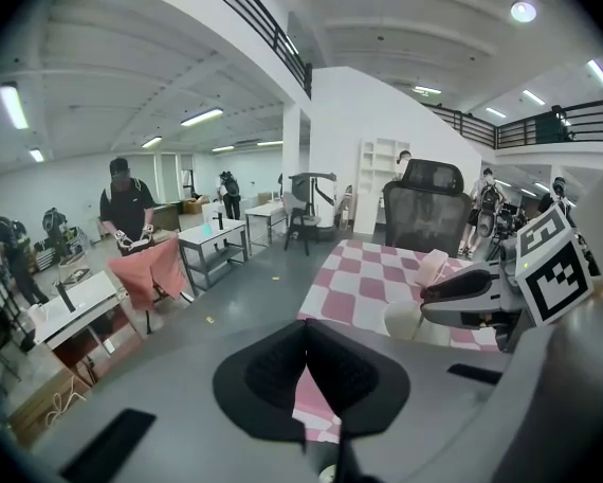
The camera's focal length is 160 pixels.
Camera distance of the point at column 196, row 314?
118 centimeters.
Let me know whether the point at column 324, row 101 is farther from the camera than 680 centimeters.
No.
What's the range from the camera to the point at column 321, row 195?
247 centimeters.
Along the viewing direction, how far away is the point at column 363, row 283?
40 centimeters.
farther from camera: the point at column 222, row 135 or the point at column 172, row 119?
The point at column 222, row 135.
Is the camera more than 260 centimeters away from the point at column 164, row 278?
No.
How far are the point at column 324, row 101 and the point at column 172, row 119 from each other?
368 centimeters.
